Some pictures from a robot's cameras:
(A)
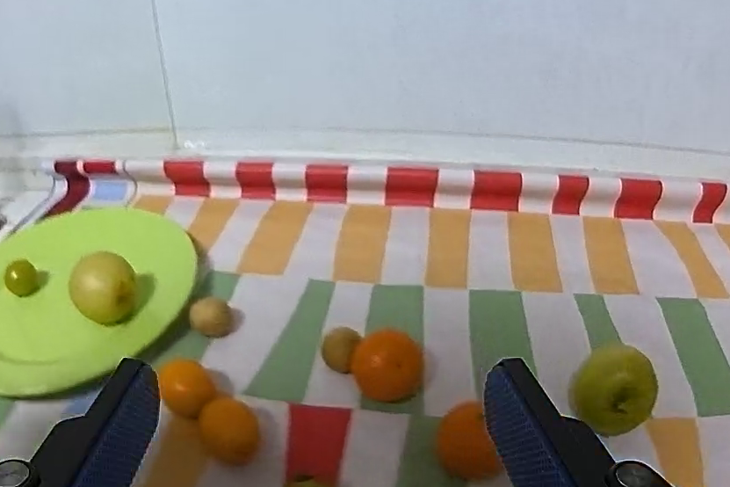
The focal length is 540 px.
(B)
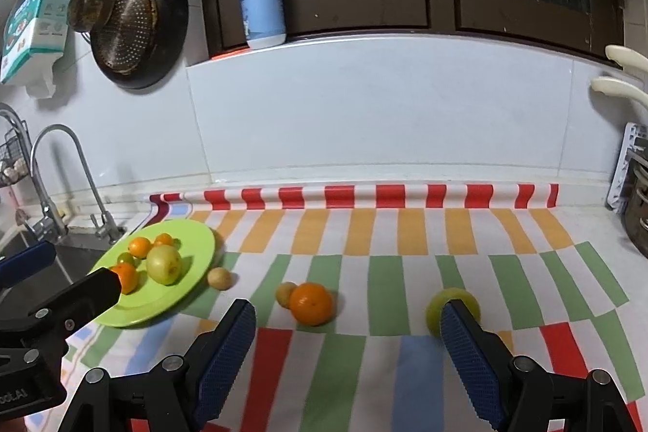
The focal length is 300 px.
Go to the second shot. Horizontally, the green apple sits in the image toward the left.
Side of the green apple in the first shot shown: right.
